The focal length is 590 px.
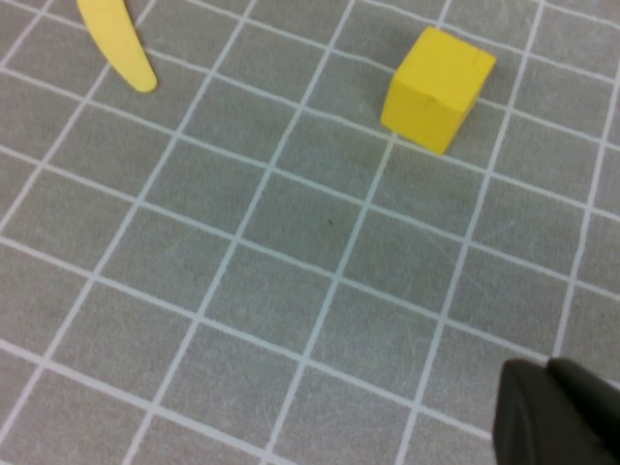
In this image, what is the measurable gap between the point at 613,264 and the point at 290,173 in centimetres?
15.3

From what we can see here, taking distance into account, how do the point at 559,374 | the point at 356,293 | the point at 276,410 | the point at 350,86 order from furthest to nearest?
1. the point at 350,86
2. the point at 356,293
3. the point at 276,410
4. the point at 559,374

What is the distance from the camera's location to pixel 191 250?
259 millimetres

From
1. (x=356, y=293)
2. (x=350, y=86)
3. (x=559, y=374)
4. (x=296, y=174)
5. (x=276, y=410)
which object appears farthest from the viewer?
(x=350, y=86)

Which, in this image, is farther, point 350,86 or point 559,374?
point 350,86

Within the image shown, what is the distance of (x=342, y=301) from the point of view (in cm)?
25.4

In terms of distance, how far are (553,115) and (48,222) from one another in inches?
9.73

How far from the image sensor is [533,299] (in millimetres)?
259

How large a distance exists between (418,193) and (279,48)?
0.106 metres

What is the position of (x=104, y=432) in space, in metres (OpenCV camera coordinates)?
(-0.079, 0.072, 0.228)

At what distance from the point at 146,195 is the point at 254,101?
7.1 centimetres

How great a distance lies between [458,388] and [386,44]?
180mm

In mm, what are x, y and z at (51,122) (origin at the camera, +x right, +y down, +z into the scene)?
(-122, -59, 281)

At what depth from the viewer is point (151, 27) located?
0.306 metres

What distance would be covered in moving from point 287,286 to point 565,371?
15.8 centimetres

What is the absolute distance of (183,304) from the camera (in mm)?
250

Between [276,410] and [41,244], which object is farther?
[41,244]

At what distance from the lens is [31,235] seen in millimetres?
258

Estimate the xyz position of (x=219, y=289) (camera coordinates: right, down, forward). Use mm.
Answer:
(-38, 19, 253)

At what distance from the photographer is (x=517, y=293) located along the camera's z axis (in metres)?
0.259

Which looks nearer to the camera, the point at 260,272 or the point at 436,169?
the point at 260,272

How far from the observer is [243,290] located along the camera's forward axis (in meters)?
0.253

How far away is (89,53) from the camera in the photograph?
0.298 meters
